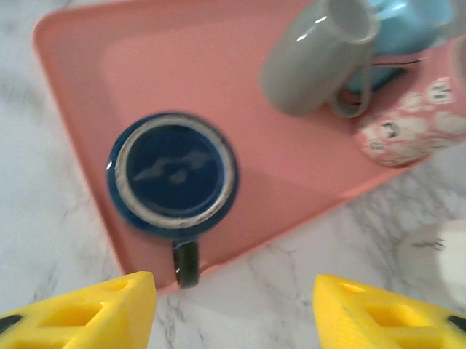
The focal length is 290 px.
remaining end effector advance to the handle at (185, 251): 3.0 inches.
the tray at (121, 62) relative to gripper: Left 4.3 inches, up 2.3 inches, forward 8.7 inches.
gripper tip distance to the mug at (173, 178): 3.8 inches.
